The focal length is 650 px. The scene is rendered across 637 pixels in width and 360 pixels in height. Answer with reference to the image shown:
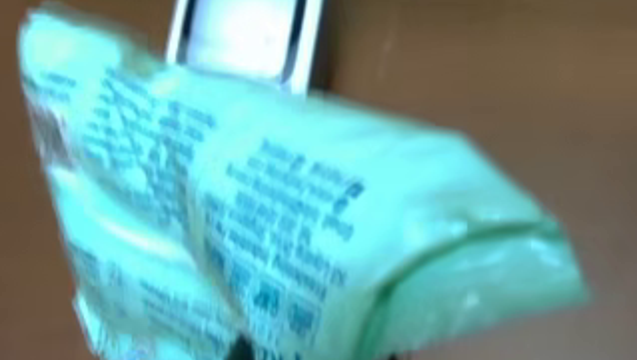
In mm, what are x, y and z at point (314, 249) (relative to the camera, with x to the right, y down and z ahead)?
(0, 8, 76)

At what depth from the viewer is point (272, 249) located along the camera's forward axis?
7.9 centimetres

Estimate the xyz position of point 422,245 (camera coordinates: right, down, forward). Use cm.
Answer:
(1.2, 0.7, 7.3)

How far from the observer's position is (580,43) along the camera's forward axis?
395mm

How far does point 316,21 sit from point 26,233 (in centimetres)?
22.5

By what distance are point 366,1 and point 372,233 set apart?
38.7cm

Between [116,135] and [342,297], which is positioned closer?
[342,297]

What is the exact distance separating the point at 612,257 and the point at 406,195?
11.93 inches

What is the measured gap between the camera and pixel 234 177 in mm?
87

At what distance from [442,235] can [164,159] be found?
0.05 m

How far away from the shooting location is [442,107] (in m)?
0.39

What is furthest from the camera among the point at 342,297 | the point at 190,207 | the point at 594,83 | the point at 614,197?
the point at 594,83

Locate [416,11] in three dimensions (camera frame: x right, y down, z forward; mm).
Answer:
(66, -113, 426)

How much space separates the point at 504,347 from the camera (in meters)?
0.33

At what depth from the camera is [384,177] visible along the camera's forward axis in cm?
7.9

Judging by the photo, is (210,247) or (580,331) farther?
(580,331)

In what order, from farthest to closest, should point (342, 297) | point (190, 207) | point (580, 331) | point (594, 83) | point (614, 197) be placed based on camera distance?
1. point (594, 83)
2. point (614, 197)
3. point (580, 331)
4. point (190, 207)
5. point (342, 297)

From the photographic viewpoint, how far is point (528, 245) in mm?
77

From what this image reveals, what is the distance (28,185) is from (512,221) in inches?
16.04

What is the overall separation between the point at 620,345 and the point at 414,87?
0.605 ft

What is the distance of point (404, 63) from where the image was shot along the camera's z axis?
411mm

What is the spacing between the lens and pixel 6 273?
15.81 inches

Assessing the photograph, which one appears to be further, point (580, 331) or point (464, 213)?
point (580, 331)
